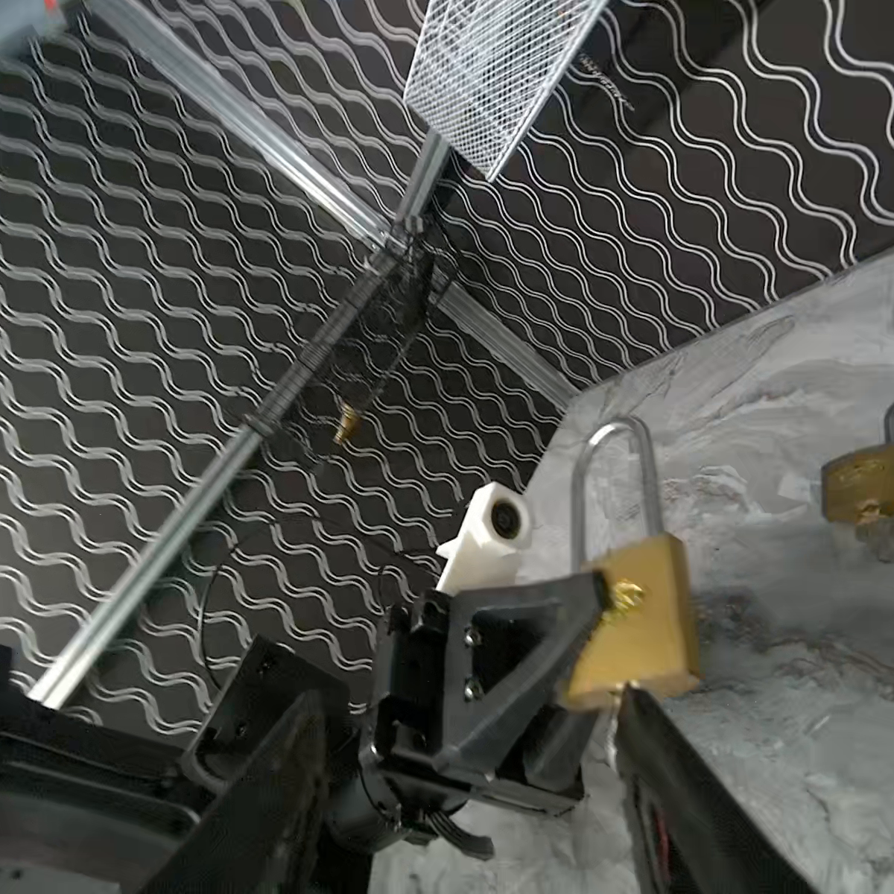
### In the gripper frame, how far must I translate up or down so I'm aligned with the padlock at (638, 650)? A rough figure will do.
down 0.04 meters

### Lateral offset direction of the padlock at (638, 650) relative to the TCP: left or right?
right

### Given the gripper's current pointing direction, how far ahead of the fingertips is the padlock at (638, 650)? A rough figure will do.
roughly 0.05 meters

